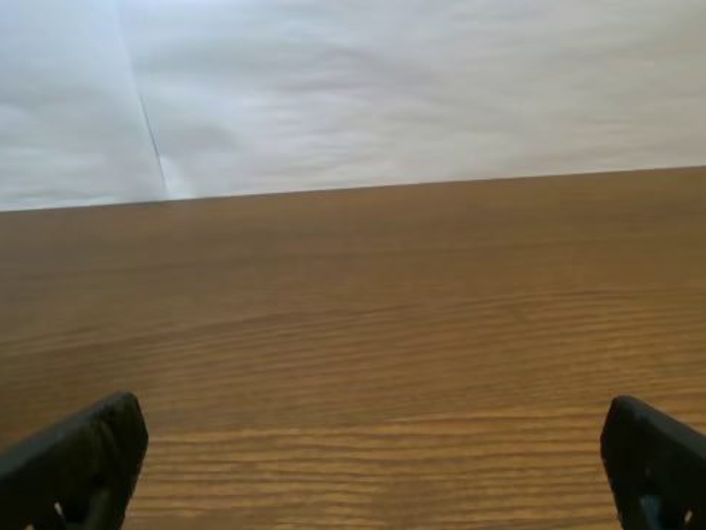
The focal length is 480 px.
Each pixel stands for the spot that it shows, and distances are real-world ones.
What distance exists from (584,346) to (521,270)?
109mm

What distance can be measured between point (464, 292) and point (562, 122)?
309 millimetres

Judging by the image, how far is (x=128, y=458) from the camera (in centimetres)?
9.4

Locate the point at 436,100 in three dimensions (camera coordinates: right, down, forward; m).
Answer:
(0.100, -0.197, 0.576)

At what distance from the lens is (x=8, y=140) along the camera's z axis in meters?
0.599

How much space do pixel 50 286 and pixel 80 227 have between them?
0.428 feet

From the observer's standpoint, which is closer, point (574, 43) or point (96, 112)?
point (574, 43)

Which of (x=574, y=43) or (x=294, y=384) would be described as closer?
(x=294, y=384)

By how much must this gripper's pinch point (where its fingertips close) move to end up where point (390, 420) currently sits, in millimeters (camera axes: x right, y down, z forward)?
(21, 69, 212)

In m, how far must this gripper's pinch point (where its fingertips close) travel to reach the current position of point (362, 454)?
0.209

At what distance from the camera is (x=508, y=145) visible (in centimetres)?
60.7

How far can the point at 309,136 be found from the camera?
0.598 meters

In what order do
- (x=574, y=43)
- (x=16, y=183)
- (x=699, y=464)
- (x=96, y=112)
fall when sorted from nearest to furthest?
(x=699, y=464) < (x=574, y=43) < (x=96, y=112) < (x=16, y=183)

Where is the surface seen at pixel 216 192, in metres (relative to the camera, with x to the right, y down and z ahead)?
(-0.178, -0.095, 0.638)

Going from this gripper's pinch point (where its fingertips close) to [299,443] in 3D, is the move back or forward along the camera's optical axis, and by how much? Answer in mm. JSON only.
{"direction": "forward", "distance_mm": 202}

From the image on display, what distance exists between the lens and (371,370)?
0.352m

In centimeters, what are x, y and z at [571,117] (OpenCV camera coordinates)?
(27.1, -18.3, 58.8)

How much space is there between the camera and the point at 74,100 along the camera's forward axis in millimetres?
574

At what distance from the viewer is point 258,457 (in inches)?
11.61

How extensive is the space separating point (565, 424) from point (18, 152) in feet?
2.207

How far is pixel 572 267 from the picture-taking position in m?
0.446

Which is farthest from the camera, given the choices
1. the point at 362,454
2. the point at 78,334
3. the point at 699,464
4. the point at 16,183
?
the point at 16,183

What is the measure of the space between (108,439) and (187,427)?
251mm

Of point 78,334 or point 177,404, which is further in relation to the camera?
point 78,334

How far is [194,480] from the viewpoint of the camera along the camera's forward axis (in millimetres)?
284

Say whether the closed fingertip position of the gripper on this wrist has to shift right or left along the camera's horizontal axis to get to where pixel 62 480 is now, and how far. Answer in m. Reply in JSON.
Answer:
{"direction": "left", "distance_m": 0.049}

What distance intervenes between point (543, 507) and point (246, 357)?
22.7 centimetres
